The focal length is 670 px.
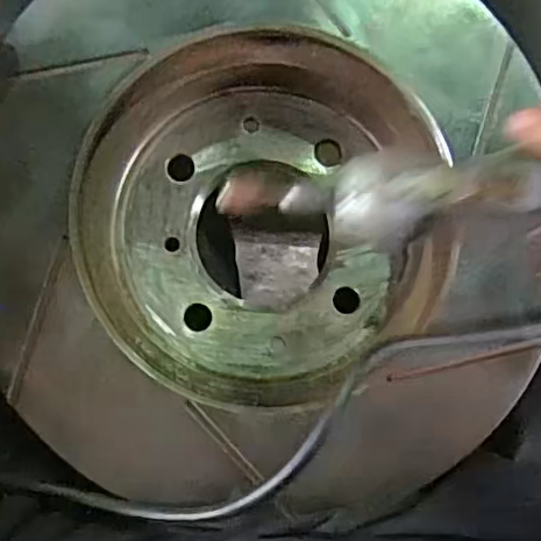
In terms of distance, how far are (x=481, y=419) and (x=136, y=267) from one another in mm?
168

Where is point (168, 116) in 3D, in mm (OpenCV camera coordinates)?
(-48, -70, 320)

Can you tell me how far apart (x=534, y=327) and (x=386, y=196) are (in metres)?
0.116

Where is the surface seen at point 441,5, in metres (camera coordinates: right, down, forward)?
(0.072, -0.110, 0.296)

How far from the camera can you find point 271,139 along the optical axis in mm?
323

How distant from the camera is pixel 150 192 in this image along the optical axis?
31.5 centimetres

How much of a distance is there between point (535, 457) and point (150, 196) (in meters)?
0.208

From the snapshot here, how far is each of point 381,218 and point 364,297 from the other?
108 millimetres

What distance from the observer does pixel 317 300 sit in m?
0.317

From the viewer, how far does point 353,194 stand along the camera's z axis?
214 millimetres

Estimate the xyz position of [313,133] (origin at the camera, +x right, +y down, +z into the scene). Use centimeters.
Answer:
(2.0, -6.3, 32.2)

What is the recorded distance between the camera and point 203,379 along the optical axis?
286 mm

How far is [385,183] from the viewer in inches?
8.24

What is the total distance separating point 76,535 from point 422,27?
0.255 meters

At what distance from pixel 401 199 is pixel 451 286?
0.087 m

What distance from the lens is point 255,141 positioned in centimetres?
32.2

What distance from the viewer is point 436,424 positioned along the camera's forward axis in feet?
0.903

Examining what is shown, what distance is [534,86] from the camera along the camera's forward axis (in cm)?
29.8
